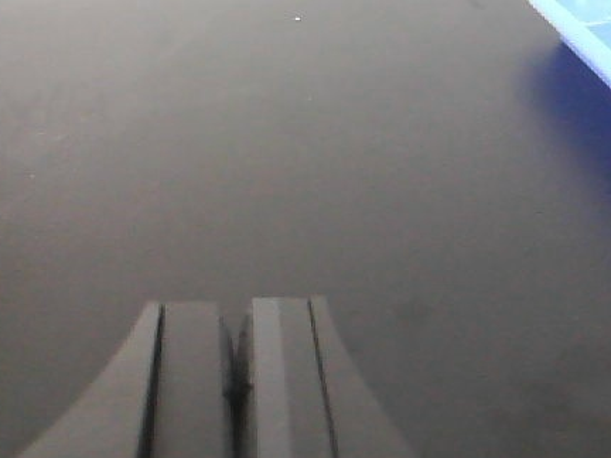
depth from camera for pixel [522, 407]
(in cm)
about 25.2 centimetres
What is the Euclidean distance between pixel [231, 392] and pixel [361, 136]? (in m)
about 0.302 metres
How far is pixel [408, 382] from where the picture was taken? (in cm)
about 26.2 centimetres
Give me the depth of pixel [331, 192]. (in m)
about 0.347 metres
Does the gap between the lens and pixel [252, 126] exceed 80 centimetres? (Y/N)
N
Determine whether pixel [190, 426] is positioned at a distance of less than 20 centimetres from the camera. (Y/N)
Y
